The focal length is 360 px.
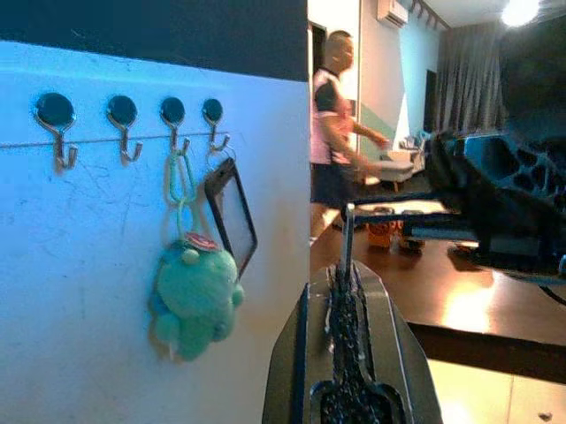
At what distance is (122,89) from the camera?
0.756 ft

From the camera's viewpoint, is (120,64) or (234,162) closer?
(120,64)

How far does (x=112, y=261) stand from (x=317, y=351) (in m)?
0.194

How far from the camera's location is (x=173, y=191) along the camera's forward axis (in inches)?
10.46

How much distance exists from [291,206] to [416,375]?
347 millimetres

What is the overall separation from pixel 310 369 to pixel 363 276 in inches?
1.36

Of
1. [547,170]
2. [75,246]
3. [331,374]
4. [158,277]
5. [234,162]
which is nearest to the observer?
[331,374]

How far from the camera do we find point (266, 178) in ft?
1.215

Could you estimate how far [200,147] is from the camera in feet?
0.943

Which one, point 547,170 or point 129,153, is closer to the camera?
point 547,170

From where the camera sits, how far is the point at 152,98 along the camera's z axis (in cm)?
25.0

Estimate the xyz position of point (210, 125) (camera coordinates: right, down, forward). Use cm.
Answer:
(-6.3, -7.0, 29.8)

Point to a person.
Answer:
(337, 150)

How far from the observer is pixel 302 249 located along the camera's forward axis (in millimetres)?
441

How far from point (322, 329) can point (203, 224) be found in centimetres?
22.7

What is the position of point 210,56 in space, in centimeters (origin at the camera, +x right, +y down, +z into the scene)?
(-6.3, -12.9, 30.0)

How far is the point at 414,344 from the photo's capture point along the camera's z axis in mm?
77

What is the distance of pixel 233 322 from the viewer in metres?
0.303
